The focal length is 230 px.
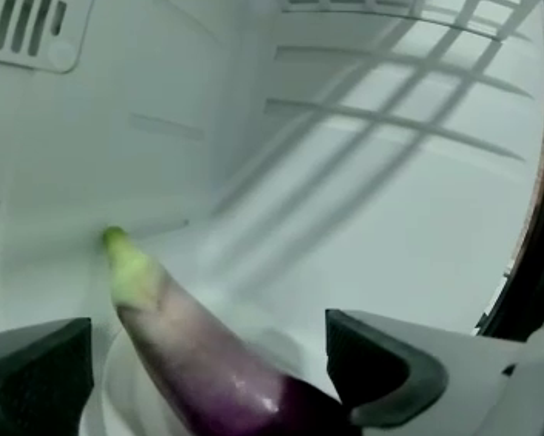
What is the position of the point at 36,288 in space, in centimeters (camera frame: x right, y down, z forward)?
(-9.4, 3.2, 6.3)

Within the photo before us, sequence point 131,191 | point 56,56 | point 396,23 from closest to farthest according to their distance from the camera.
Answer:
1. point 56,56
2. point 131,191
3. point 396,23

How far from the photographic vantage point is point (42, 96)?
4.6 cm

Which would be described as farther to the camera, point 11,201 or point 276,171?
point 276,171

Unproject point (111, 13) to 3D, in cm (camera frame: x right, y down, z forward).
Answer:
(-5.5, -7.8, 5.5)

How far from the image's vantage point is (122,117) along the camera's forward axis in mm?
79

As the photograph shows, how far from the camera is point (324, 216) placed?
15.7 centimetres

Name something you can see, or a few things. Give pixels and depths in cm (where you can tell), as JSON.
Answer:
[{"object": "fridge", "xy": [179, 120], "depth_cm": 10.9}, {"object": "eggplant", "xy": [235, 387]}]

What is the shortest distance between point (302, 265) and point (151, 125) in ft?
0.431

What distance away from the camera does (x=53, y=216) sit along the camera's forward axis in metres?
0.064

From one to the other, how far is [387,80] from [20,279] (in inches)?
8.40

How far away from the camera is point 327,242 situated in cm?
15.9

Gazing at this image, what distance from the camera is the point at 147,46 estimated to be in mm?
75

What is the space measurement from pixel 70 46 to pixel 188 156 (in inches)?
3.31

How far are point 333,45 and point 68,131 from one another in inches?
6.29

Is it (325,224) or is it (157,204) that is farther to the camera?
(325,224)

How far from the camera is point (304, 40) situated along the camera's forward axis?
5.43 inches

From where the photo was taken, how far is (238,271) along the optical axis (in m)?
0.185
